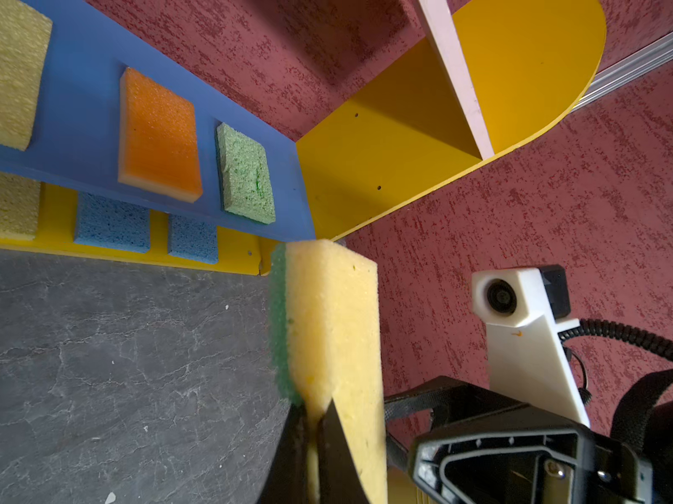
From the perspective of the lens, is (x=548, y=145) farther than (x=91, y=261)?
Yes

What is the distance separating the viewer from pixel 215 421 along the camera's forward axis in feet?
1.235

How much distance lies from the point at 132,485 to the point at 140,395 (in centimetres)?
8.2

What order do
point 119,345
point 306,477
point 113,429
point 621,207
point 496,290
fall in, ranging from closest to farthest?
1. point 306,477
2. point 496,290
3. point 113,429
4. point 119,345
5. point 621,207

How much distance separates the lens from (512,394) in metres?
0.182

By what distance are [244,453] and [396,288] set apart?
566 millimetres

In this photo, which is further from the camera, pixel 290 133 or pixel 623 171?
pixel 623 171

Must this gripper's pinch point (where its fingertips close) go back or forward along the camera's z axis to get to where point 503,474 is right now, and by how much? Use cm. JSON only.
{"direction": "forward", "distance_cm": 5.2}

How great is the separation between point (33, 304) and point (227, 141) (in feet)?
0.852

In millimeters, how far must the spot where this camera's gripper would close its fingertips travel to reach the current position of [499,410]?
118

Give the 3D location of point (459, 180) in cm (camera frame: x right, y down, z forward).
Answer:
(32.8, -18.2, 80.1)

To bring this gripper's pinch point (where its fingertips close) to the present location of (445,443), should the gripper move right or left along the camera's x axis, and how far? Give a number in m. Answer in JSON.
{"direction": "right", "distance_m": 0.054}

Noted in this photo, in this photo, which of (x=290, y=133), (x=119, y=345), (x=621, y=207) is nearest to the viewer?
(x=119, y=345)

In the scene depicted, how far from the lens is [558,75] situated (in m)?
0.323

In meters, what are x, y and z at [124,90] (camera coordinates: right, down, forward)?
(-0.203, -0.145, 0.253)

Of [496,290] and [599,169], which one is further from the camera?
[599,169]

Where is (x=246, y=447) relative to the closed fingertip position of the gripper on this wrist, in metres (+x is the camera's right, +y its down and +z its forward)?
(-0.123, 0.214, 0.306)

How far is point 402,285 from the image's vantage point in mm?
836

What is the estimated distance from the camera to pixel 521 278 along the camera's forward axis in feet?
0.557

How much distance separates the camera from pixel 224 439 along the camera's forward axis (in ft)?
1.245

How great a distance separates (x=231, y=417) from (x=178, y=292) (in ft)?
0.604

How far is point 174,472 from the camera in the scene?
1.040 ft

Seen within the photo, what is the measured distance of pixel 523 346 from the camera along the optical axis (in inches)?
6.92

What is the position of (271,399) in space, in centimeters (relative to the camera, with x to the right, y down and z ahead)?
(-11.0, 22.9, 46.7)

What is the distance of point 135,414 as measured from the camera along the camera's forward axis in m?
0.303

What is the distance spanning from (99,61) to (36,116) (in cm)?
9.6

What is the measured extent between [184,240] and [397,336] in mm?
621
